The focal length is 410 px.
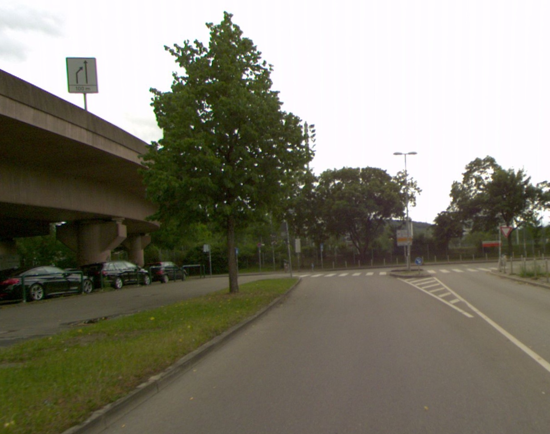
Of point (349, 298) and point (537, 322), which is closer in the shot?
point (537, 322)

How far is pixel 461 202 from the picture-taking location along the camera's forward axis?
2015 inches

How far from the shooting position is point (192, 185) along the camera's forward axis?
12677 mm

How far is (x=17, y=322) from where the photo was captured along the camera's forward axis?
42.4 ft

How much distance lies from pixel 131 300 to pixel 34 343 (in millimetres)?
7799

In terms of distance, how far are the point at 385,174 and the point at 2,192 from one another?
131 ft

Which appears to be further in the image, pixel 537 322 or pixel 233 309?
pixel 233 309

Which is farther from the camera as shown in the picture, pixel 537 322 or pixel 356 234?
pixel 356 234

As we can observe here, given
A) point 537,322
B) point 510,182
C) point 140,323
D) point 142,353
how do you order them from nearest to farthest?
point 142,353
point 537,322
point 140,323
point 510,182

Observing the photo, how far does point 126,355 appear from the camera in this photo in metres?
6.58

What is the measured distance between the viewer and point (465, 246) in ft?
166

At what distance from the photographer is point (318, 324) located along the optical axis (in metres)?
9.91

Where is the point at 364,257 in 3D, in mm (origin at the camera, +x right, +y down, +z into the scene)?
(12031, 5238, 53135)

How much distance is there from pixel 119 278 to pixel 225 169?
12.4 metres

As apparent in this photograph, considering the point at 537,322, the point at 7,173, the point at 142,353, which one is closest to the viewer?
the point at 142,353

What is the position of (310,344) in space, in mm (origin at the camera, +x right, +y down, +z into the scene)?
(701, 2386, 7676)

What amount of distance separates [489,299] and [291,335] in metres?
7.35

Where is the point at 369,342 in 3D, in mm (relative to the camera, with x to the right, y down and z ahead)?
(1763, 2327, 7341)

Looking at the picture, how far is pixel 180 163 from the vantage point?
13.5 metres

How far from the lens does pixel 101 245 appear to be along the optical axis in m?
33.4

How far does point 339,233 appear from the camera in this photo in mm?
55464

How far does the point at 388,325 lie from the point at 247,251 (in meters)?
51.6

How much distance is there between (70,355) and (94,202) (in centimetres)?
2416
